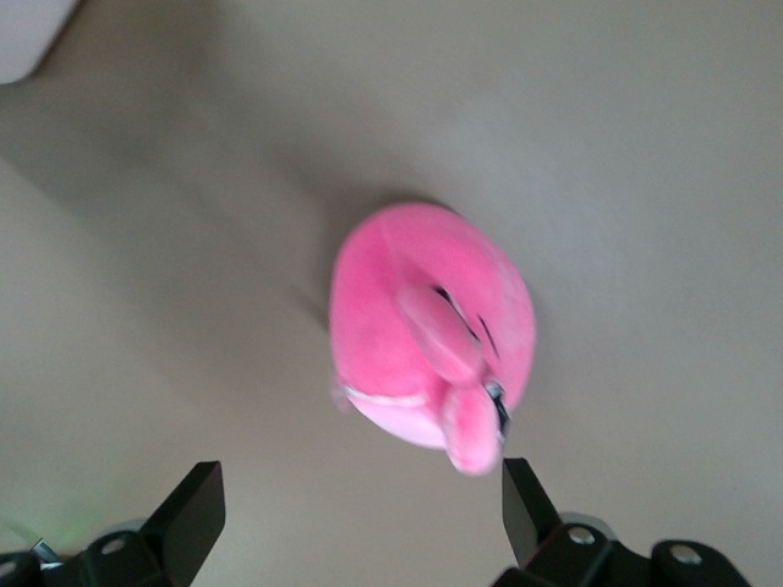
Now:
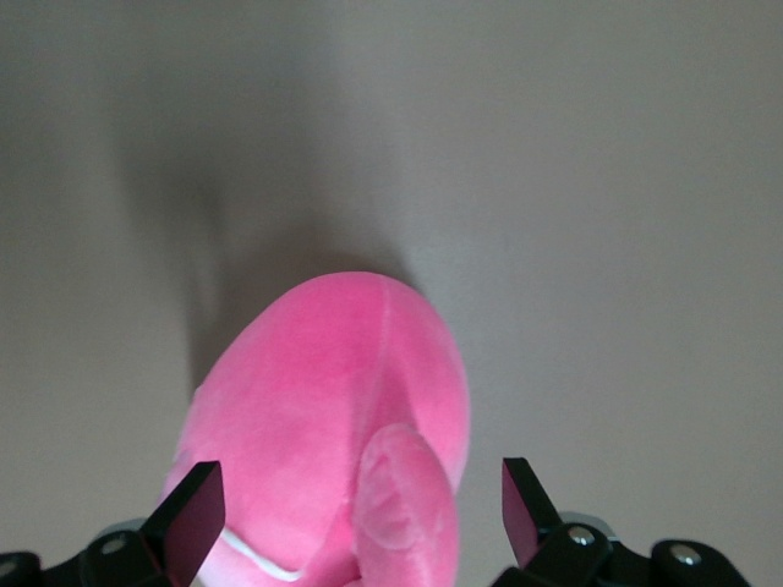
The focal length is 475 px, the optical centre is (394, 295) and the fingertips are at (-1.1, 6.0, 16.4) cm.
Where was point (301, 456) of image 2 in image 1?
[380, 337]
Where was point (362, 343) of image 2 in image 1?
[380, 261]
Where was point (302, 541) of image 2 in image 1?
[410, 380]
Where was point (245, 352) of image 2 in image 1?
[333, 309]
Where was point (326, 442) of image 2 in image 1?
[387, 322]
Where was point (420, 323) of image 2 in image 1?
[410, 225]
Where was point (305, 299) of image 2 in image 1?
[344, 260]
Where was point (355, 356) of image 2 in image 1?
[379, 270]
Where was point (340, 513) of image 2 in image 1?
[418, 353]
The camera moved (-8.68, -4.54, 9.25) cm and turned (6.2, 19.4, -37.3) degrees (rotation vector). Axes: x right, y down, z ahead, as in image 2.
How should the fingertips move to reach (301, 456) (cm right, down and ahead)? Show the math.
In image 1: (380, 337)
Lens distortion: small
With the camera's turn undone = (380, 337) rotated by (-6.2, -19.4, 37.3) degrees = (178, 319)
Shift in y = 319 − 456 = -137 px
Pixels from centre = 319 − 295 = 24 px
Depth = (focal length × move down − pixels from centre × move ahead) ÷ shift = (475 × (-4.54) − 24 × 9.25) ÷ (-137) = (-2156.5 − 222) ÷ (-137) = -2378.5 ÷ (-137) = 17.4 cm
Right of the camera = (x − centre x) × depth ÷ focal length = (301 − 394) × 17.4 ÷ 475 = -3.4 cm
Down from the camera = (y − centre y) × depth ÷ focal length = (456 − 295) × 17.4 ÷ 475 = 5.9 cm
Offset = (right, down, depth) − fingertips = (-3.4, 5.9, 17.4) − (-1.1, 6.0, 16.4) = (-2.3, -0.1, 1.0) cm
Would closing now pinch that exact spot? maybe
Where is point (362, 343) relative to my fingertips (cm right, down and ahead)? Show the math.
In image 1: (380, 261)
Lens distortion: small
With the camera's turn undone = (380, 261) rotated by (-6.2, -19.4, 37.3) degrees = (232, 254)
Shift in x = 232 − 362 = -130 px
Pixels from centre = 232 − 394 = -162 px
Depth = (focal length × move right − pixels from centre × move ahead) ÷ shift = (475 × (-8.68) − (-162) × 9.25) ÷ (-130) = (-4123 − (-1498.5)) ÷ (-130) = -2624.5 ÷ (-130) = 20.2 cm
Right of the camera = (x − centre x) × depth ÷ focal length = (362 − 394) × 20.2 ÷ 475 = -1.4 cm
Down from the camera = (y − centre y) × depth ÷ focal length = (343 − 295) × 20.2 ÷ 475 = 2.0 cm
Offset = (right, down, depth) − fingertips = (-1.4, 2.0, 20.2) − (-1.1, 6.0, 16.4) = (-0.3, -4.0, 3.8) cm
Would closing now pinch that exact spot? no
